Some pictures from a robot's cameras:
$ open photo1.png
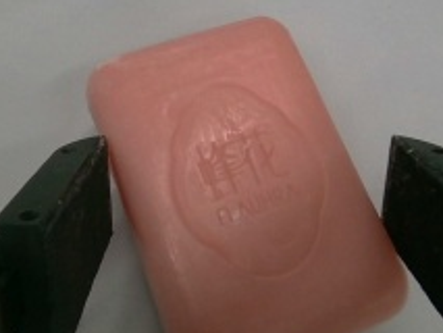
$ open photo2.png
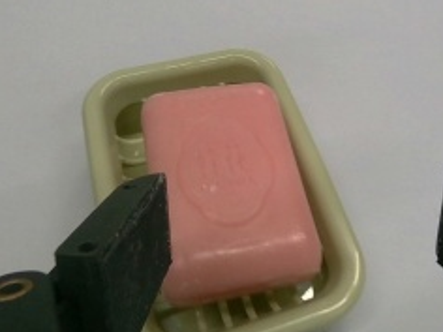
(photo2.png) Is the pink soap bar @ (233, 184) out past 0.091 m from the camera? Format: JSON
{"result": true}

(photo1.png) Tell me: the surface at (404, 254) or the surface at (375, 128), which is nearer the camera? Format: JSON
{"result": "surface at (404, 254)"}

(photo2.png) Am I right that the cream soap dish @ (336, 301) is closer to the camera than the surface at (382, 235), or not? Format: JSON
{"result": true}

